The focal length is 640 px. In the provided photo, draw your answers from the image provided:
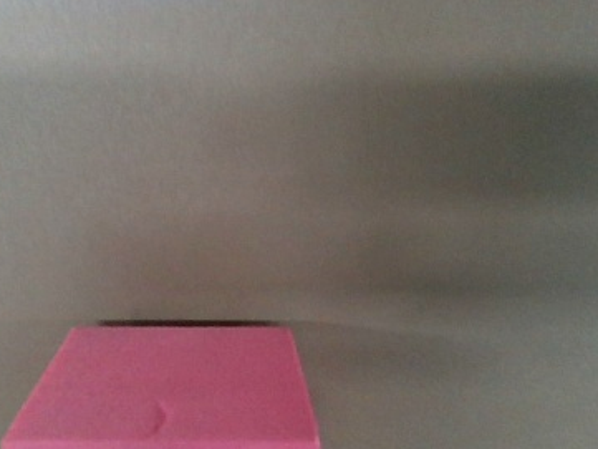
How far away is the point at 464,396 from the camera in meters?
0.19

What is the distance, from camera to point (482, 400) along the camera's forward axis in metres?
0.19

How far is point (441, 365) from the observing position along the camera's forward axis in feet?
0.61

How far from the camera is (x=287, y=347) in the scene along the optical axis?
157 millimetres

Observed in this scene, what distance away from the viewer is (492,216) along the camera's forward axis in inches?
6.81

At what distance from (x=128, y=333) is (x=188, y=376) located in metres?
0.03

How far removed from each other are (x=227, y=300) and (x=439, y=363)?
0.06 meters

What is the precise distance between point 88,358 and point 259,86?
77 millimetres

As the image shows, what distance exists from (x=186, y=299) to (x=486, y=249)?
81 mm

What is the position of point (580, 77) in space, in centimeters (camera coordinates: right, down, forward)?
(6.6, -3.5, 16.4)

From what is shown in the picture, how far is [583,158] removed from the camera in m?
0.17

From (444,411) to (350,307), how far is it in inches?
1.76

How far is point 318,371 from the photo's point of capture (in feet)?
0.60

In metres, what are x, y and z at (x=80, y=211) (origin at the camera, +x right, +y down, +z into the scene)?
(-0.057, -0.003, 0.163)

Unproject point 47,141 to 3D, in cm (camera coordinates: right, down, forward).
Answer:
(-6.3, -2.1, 15.7)

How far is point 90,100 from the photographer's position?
155 millimetres

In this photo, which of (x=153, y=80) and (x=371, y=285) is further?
(x=371, y=285)

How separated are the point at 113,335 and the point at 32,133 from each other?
0.06m

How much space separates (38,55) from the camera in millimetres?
151
